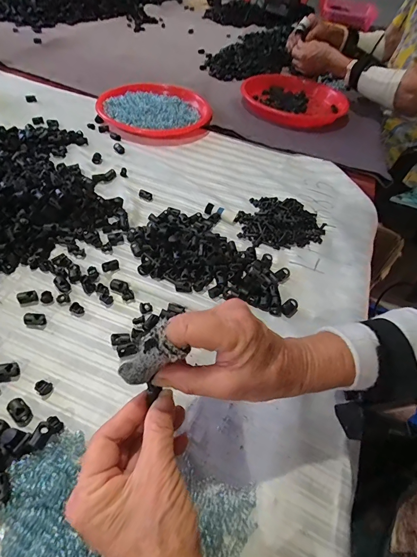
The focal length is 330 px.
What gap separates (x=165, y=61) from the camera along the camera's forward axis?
880 mm

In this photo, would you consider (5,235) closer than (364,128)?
Yes

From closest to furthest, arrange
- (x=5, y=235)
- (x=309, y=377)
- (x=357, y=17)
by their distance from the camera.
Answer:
(x=309, y=377) → (x=5, y=235) → (x=357, y=17)

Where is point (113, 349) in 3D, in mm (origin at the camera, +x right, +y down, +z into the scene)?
(-99, 75, 347)

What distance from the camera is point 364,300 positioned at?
0.409m

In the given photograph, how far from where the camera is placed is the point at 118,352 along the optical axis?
34.3 centimetres

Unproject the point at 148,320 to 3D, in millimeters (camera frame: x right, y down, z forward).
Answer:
(-66, 46, 365)

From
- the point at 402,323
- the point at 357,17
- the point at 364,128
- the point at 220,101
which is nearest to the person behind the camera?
the point at 402,323

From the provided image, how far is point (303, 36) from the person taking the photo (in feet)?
2.357

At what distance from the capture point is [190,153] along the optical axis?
606 mm

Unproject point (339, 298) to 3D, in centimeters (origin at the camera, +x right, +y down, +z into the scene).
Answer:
(16.2, 2.5, 41.1)

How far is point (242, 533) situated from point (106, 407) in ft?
0.503

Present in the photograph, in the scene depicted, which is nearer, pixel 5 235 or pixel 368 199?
pixel 5 235

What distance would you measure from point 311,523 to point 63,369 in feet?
0.843

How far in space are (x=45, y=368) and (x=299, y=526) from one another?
10.38 inches

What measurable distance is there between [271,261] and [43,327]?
0.925 feet

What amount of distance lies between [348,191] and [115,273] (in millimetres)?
390

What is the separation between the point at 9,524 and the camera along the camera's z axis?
0.796 ft

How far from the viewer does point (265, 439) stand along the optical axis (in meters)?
0.305

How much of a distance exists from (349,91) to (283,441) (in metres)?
0.687

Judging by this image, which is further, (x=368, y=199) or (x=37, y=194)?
(x=368, y=199)

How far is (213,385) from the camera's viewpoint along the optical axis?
0.232 metres

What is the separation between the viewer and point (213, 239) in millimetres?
438
